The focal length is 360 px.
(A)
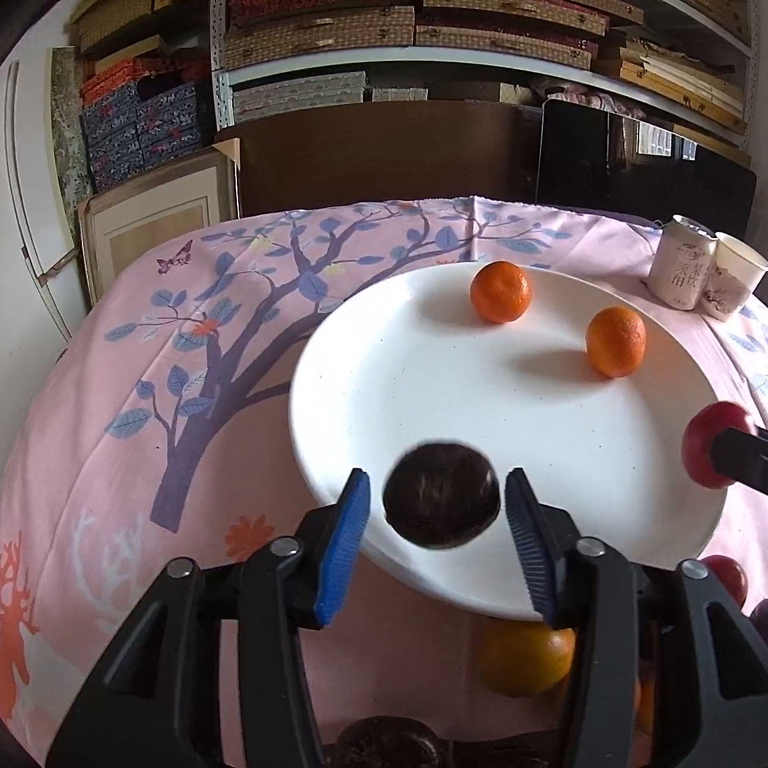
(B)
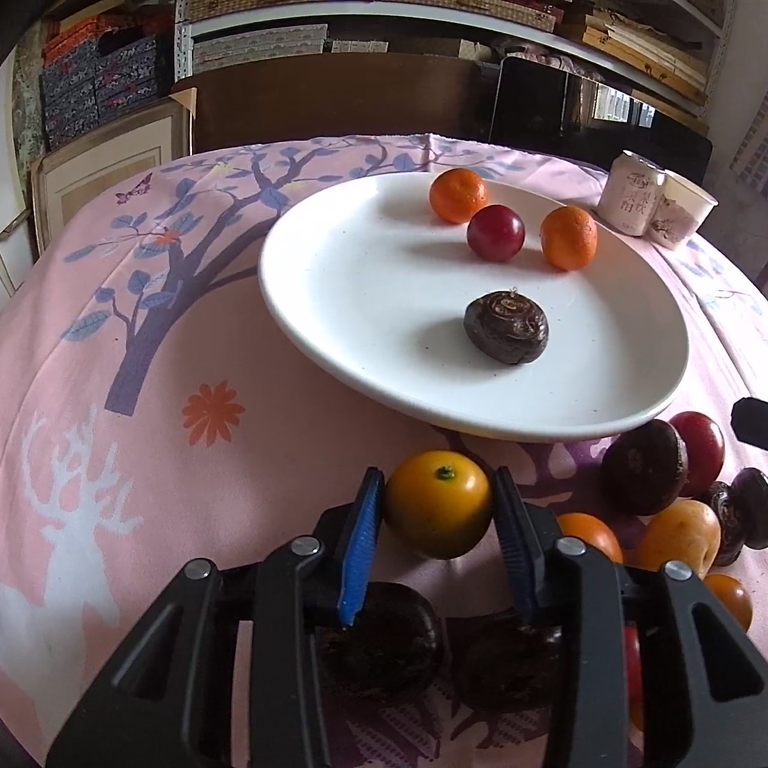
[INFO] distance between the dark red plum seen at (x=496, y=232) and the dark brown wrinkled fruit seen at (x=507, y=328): 9 cm
